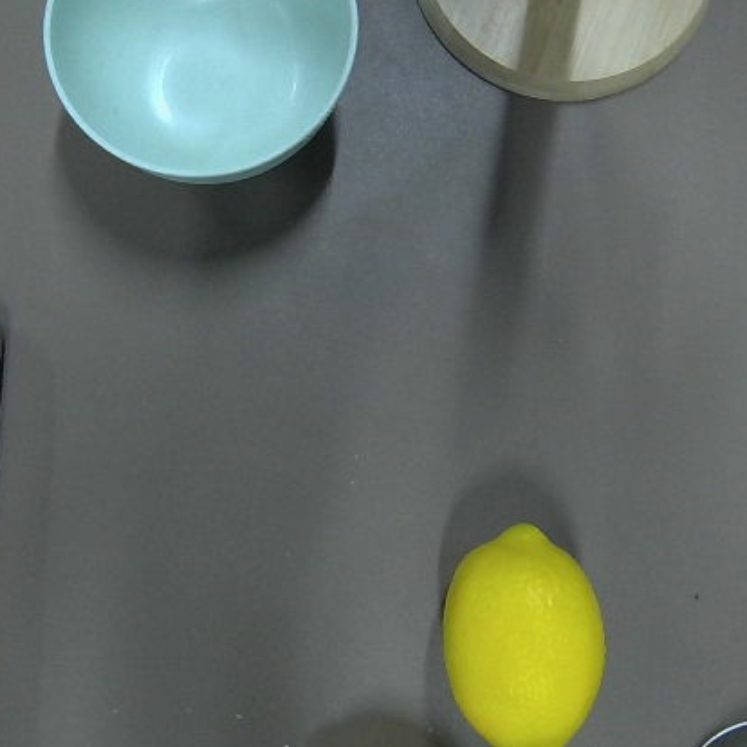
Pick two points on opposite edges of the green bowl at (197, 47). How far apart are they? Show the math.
Real size ~ 13.1 cm
Edges: (44, 52), (354, 52)
Size in the image = 354 - 44 = 310 px
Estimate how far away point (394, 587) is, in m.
0.377
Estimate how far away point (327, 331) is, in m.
0.393
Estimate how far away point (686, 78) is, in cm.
40.9
